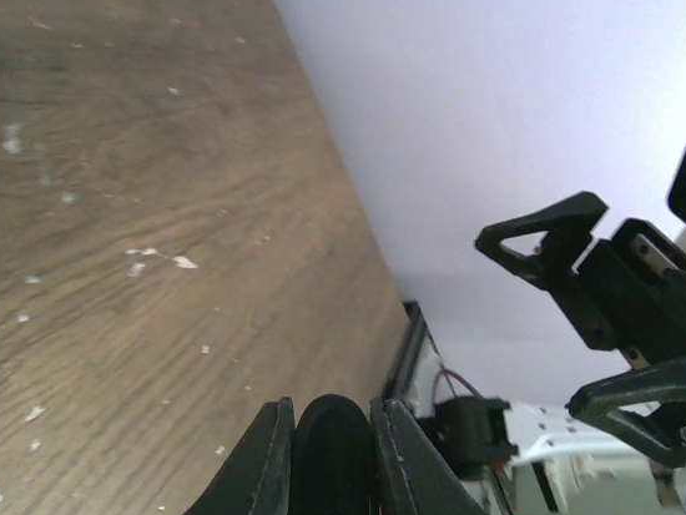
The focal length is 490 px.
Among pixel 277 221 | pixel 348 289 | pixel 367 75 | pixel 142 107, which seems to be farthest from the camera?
pixel 367 75

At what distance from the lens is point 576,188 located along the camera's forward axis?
0.72m

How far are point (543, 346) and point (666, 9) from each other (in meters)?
0.51

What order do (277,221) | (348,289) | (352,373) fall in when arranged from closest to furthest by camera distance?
(277,221) < (352,373) < (348,289)

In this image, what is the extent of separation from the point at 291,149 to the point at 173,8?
205 mm

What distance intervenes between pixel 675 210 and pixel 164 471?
13.50 inches

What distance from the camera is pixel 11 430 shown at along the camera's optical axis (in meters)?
0.25

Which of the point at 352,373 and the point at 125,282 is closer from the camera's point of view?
the point at 125,282

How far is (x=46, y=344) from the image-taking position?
0.28 m

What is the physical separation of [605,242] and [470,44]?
0.48 metres

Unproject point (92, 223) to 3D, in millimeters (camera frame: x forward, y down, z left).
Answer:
(326, -23, 170)

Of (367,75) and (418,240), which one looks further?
(418,240)

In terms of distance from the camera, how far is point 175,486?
0.33 metres

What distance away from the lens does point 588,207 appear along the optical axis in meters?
0.28

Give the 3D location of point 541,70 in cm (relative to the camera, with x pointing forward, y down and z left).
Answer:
(67.5, -25.8, -27.4)

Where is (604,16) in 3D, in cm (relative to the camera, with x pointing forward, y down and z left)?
(63.0, -31.1, -33.7)

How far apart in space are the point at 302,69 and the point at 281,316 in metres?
0.40

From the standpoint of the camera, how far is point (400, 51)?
711mm

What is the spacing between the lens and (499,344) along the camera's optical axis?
85.9cm

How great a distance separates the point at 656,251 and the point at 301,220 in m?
0.39

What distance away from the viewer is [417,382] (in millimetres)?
766

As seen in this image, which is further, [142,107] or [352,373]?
[352,373]

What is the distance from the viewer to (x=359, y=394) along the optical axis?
0.60 m
